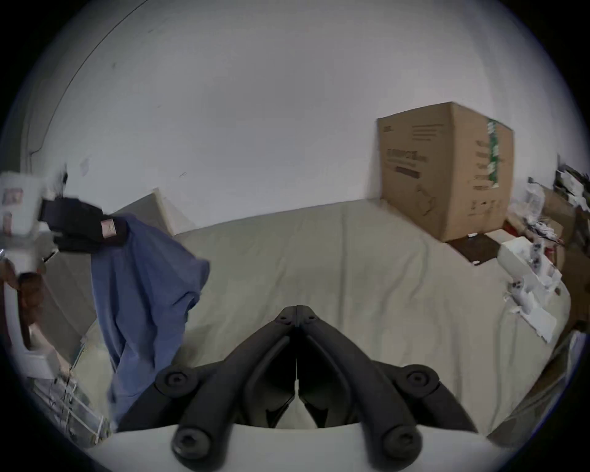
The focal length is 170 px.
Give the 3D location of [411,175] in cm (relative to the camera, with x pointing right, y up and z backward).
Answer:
(52.4, 27.4, -64.6)

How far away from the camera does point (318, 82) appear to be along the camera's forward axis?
72.2 centimetres

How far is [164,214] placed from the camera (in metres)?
1.037

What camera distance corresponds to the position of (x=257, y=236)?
80.4 cm

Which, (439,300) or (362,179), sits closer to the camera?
(439,300)

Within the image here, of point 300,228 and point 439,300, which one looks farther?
point 300,228

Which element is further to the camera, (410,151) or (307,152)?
(307,152)

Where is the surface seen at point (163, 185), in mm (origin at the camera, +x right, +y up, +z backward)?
(-924, 361, -974)

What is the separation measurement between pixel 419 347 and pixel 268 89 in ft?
3.986

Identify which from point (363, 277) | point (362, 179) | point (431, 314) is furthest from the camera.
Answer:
point (362, 179)

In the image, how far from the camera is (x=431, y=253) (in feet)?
1.510

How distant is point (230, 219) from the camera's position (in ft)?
3.635

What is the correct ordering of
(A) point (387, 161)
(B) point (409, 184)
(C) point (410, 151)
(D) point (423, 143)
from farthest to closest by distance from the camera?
(A) point (387, 161) > (B) point (409, 184) > (C) point (410, 151) > (D) point (423, 143)

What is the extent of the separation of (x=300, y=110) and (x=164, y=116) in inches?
35.23

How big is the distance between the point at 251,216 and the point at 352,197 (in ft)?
2.145

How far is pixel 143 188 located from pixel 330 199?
1381 millimetres

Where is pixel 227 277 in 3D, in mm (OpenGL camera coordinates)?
(-226, -138, -551)

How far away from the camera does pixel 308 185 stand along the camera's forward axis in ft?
3.323

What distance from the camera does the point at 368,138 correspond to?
2.859ft

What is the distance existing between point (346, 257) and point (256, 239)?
41.3 cm

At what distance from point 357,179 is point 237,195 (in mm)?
753

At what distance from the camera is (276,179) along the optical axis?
0.995 m

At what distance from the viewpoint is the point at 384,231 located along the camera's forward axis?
639 millimetres
